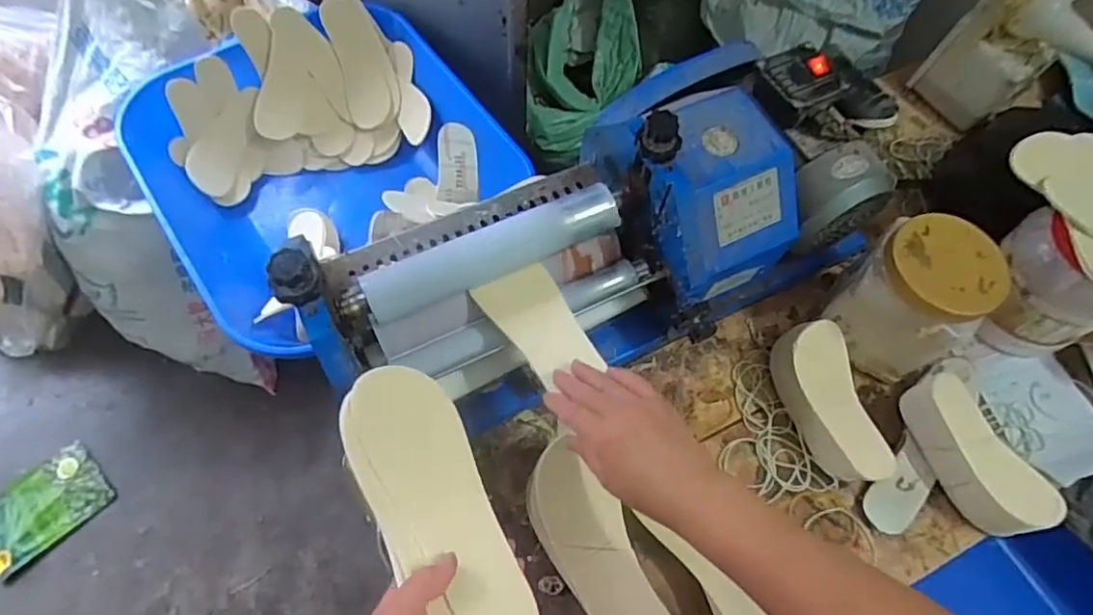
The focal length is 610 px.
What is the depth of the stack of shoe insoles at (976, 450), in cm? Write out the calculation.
Edges: (909, 388), (1036, 531)
Actual size ≈ 20.7 cm
Size in pixels = √((1036 − 909)² + (531 − 388)²) = 191 px
Depth = focal length × actual size / size in pixels = 610 × 20.7 / 191 = 66.1 cm
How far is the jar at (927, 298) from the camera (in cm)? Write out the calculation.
Edges: (981, 229), (852, 365)
Actual size ≈ 21.3 cm
Size in pixels = √((981 − 852)² + (365 − 229)²) = 187 px
Depth = focal length × actual size / size in pixels = 610 × 21.3 / 187 = 69.5 cm
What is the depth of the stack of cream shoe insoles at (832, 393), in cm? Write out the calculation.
Edges: (798, 324), (865, 481)
Actual size ≈ 19.2 cm
Size in pixels = √((865 − 798)² + (481 − 324)²) = 171 px
Depth = focal length × actual size / size in pixels = 610 × 19.2 / 171 = 68.5 cm
